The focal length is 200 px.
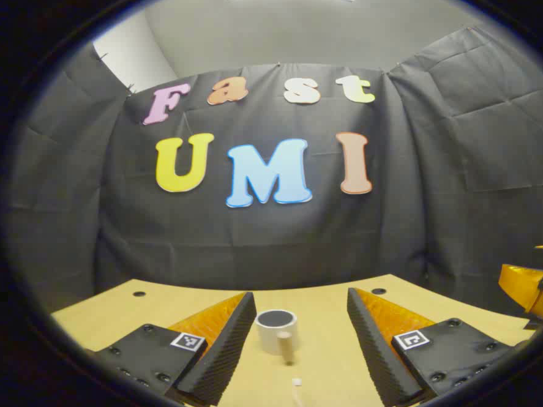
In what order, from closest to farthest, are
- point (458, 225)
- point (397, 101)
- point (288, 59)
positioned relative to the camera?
point (458, 225), point (397, 101), point (288, 59)

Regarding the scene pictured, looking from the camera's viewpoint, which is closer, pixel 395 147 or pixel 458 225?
pixel 458 225

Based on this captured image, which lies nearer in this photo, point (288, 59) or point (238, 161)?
point (238, 161)

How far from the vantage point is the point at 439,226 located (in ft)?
2.417

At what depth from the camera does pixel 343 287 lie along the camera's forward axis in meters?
0.710

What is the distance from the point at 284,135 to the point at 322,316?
3.093ft

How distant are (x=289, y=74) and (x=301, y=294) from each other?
139.6 centimetres

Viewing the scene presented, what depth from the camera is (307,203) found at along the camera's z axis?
0.928 meters

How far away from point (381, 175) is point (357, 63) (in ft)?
3.841

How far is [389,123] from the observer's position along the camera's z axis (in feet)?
2.974

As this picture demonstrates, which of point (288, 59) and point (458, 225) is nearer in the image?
point (458, 225)

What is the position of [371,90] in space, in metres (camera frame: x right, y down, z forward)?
(0.616, -0.847, 0.953)

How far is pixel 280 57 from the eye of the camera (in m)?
1.213

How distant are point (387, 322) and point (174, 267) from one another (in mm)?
1080

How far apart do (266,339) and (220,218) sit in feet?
2.333

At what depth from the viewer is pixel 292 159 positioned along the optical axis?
0.950 metres

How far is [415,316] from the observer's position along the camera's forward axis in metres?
0.071

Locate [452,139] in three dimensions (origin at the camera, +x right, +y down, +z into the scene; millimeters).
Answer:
(840, -357, 581)

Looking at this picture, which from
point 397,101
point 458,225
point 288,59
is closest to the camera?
point 458,225

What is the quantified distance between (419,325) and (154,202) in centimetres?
118.3

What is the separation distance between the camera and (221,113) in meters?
1.026

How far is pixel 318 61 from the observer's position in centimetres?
116.6

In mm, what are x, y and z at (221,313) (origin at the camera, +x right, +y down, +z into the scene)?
(-35, 79, 105)
